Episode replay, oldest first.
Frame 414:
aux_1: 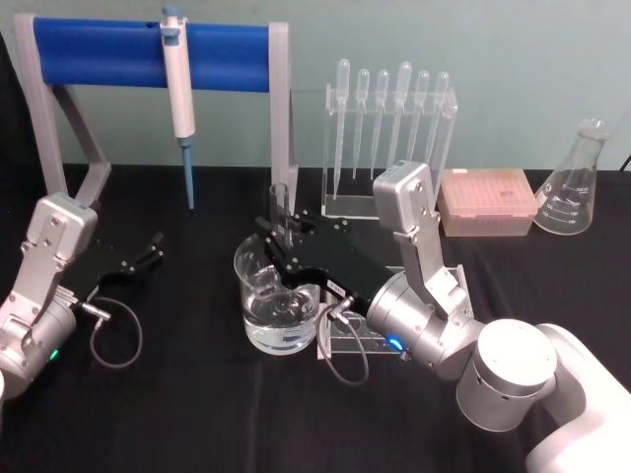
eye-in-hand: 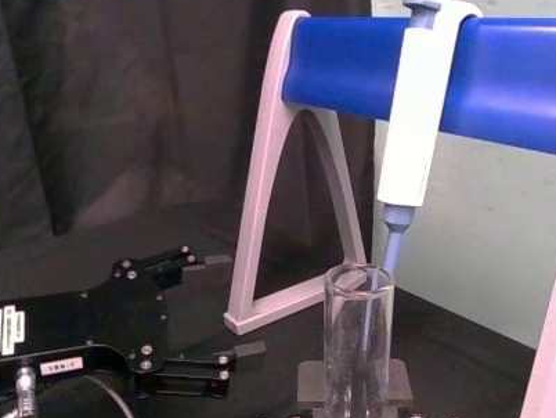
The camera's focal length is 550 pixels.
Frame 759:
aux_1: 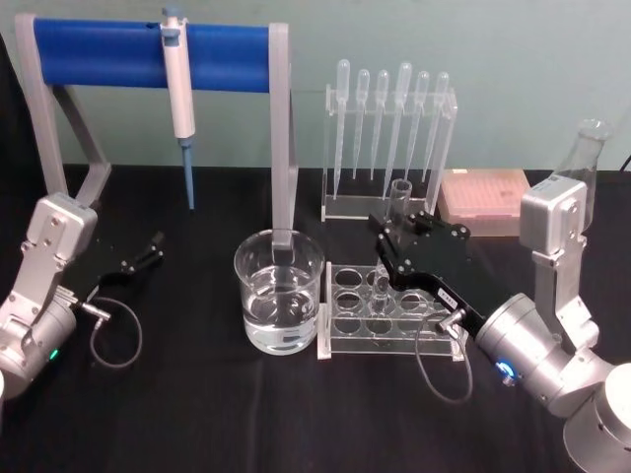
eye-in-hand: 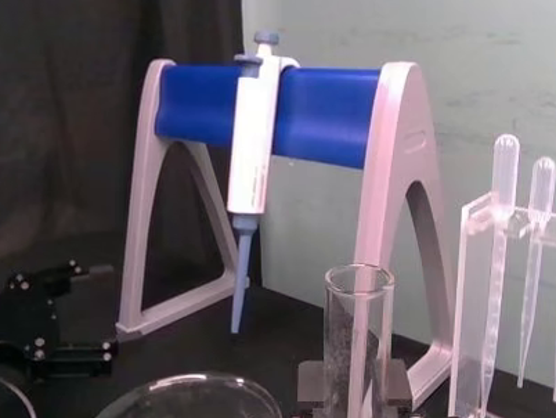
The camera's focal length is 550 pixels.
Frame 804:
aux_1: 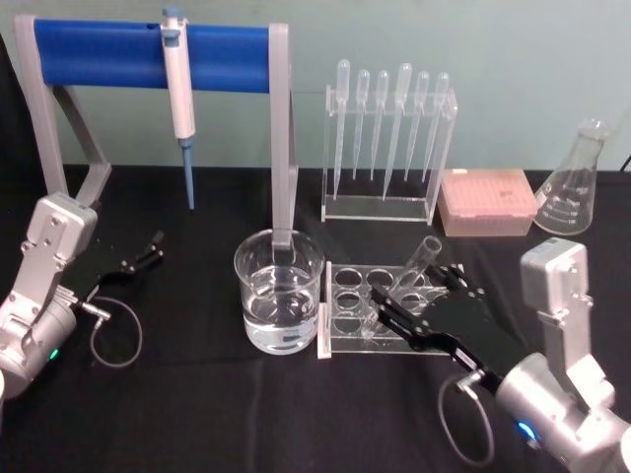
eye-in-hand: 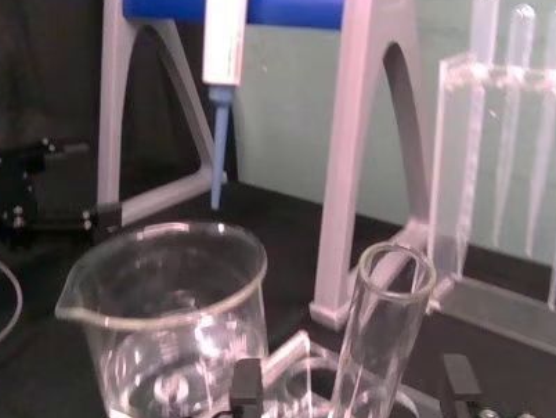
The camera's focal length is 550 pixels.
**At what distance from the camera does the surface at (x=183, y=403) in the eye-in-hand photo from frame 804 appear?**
24.6 cm.

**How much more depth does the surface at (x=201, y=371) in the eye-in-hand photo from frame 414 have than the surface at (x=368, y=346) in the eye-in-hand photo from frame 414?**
17.3 cm farther.

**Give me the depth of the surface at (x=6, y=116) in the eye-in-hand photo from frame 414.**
The depth is 65.8 cm.

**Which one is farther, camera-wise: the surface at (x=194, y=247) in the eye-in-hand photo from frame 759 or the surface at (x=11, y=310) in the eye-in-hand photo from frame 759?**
The farther one is the surface at (x=194, y=247) in the eye-in-hand photo from frame 759.

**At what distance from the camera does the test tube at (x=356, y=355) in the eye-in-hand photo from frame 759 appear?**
It's roughly 13.8 cm from the lens.

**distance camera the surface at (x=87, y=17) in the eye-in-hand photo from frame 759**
The camera is 81.6 cm from the surface at (x=87, y=17) in the eye-in-hand photo from frame 759.

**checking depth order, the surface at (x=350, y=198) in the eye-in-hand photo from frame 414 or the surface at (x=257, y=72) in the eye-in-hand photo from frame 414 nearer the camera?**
Pretty sure it's the surface at (x=350, y=198) in the eye-in-hand photo from frame 414.

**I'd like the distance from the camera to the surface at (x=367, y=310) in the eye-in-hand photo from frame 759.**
Looks like 13.4 cm.

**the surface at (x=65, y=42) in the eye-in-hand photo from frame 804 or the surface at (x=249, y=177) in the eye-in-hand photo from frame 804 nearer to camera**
The surface at (x=65, y=42) in the eye-in-hand photo from frame 804, by the look of it.

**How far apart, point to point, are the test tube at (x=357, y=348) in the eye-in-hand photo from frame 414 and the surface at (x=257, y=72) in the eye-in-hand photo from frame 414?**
Around 71.4 cm.

